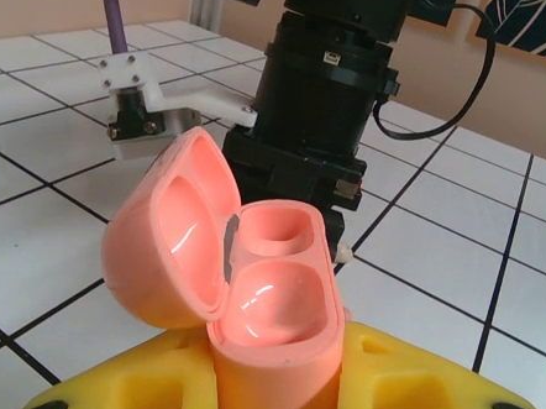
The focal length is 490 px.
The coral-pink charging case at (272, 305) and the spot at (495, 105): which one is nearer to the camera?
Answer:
coral-pink charging case at (272, 305)
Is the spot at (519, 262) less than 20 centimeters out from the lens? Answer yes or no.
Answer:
No
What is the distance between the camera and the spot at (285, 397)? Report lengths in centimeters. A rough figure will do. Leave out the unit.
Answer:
7
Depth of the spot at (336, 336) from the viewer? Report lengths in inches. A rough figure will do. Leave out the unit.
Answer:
3
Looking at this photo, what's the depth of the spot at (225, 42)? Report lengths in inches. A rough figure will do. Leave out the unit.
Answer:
30
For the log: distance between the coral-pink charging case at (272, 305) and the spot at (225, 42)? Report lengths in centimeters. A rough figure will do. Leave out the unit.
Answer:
75
